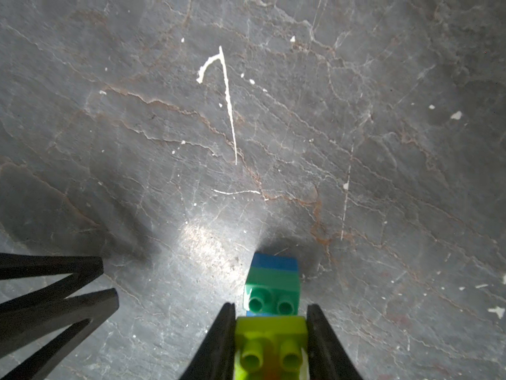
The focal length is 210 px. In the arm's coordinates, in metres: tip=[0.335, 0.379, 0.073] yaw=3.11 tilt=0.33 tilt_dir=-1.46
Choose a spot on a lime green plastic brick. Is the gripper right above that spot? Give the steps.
Lime green plastic brick: at (271, 344)
Going straight down, the gripper lands at: (277, 313)
Offset right in the picture ≈ -0.002 m
Offset up in the picture ≈ 0.001 m
Picture right, in the arm's axes = (cos(yaw), sin(yaw)) = (cos(3.11), sin(3.11)) = (-1.000, 0.032)
Picture up, in the arm's axes = (-sin(yaw), cos(yaw)) = (-0.032, -1.000)
Move = offset right · picture right + offset up · picture up = -0.002 · (-1.000, 0.032) + 0.001 · (-0.032, -1.000) = (0.002, -0.001) m
Target = tip + move = (0.335, 0.379) + (0.002, -0.001) = (0.337, 0.378) m
Length of the move = √(0.002² + (-0.001)²) = 0.002 m
Lined up (within 0.02 m)? 0.002 < 0.02, so yes
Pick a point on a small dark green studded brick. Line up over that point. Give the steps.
Small dark green studded brick: at (272, 290)
Going straight down, the gripper lands at: (277, 313)
Offset right in the picture ≈ -0.004 m
Offset up in the picture ≈ -0.002 m
Picture right, in the arm's axes = (cos(yaw), sin(yaw)) = (cos(3.11), sin(3.11)) = (-1.000, 0.032)
Picture up, in the arm's axes = (-sin(yaw), cos(yaw)) = (-0.032, -1.000)
Move = offset right · picture right + offset up · picture up = -0.004 · (-1.000, 0.032) + (-0.002) · (-0.032, -1.000) = (0.004, 0.002) m
Target = tip + move = (0.335, 0.379) + (0.004, 0.002) = (0.339, 0.381) m
Length of the move = √(0.004² + 0.002²) = 0.004 m
Lined up to begin with (within 0.02 m)? 0.004 < 0.02, so yes
